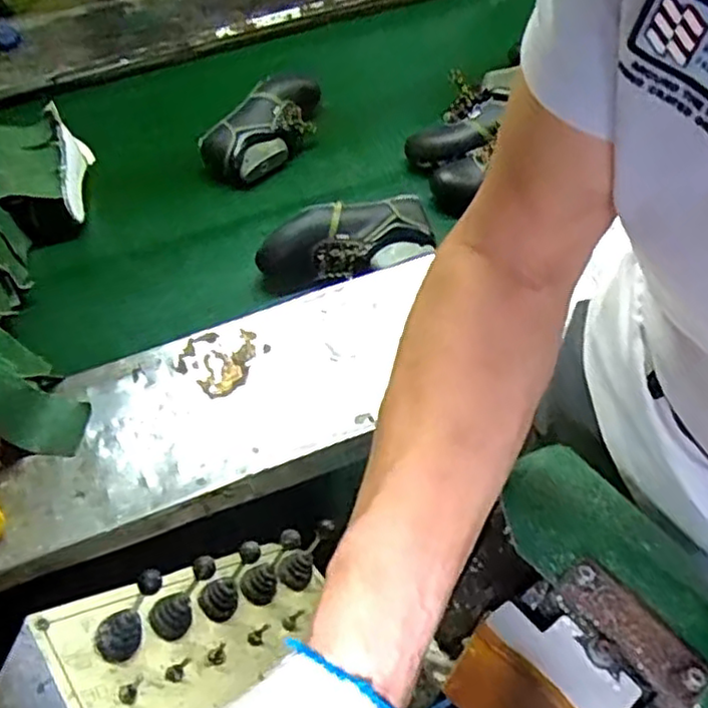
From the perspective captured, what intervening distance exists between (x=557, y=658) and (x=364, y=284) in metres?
0.64

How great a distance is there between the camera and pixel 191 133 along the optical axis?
1455 mm

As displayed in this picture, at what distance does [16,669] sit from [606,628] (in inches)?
19.57

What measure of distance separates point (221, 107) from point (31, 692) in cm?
120.3

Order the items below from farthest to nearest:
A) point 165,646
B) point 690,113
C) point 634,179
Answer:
point 165,646 → point 634,179 → point 690,113

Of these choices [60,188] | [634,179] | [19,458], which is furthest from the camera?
[60,188]

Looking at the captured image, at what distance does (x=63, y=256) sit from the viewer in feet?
3.44

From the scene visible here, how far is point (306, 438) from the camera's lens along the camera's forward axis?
0.83m

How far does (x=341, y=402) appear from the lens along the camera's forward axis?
85.6 cm

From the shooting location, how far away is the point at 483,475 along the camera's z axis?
371 mm

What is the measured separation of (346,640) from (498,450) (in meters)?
0.13

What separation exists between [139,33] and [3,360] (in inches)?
33.55

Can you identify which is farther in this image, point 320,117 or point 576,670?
point 320,117

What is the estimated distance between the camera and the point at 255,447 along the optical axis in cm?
82.2

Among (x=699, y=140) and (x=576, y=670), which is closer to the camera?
(x=699, y=140)

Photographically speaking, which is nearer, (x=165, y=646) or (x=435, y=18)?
(x=165, y=646)

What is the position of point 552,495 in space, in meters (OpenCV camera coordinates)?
(0.130, 0.093, 0.466)

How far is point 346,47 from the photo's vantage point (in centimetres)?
130.8

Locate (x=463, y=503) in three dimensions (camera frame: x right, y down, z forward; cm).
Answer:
(5.6, 7.7, 36.2)

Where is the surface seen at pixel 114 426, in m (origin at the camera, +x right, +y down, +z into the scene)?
(-0.296, 0.090, 0.848)

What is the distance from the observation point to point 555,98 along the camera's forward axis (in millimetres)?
310

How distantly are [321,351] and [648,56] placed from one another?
2.177 ft

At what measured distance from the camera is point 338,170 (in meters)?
1.27
